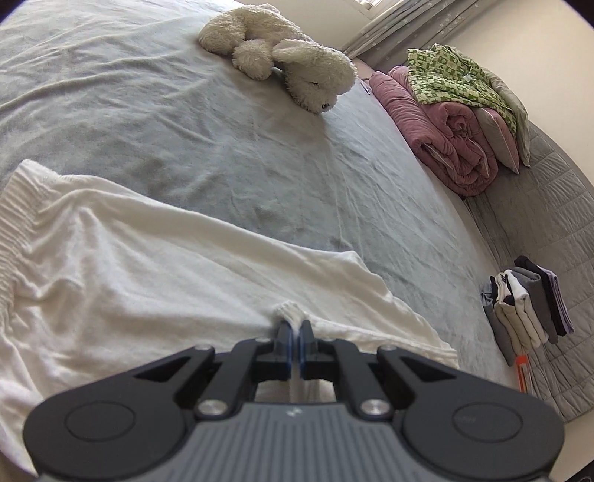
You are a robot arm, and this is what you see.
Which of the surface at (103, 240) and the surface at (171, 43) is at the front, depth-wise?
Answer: the surface at (103, 240)
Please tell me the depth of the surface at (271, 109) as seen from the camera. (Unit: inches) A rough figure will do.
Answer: 13 inches
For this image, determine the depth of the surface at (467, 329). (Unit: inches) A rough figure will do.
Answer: 15 inches
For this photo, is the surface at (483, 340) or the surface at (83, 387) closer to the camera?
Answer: the surface at (83, 387)
